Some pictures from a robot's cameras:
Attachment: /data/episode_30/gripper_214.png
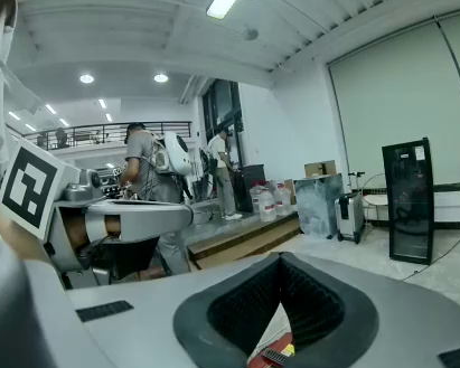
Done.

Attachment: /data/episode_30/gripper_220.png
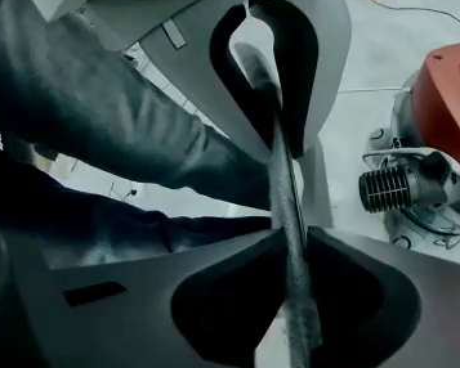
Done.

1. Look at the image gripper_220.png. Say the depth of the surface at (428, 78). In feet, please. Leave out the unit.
0.4
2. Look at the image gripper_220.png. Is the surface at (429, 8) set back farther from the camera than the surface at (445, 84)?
Yes.
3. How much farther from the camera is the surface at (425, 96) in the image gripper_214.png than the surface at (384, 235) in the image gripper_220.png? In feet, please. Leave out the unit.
1.7
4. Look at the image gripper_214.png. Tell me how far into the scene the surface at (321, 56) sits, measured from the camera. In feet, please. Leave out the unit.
6.4
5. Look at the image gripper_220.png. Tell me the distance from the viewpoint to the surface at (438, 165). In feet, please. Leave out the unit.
0.4
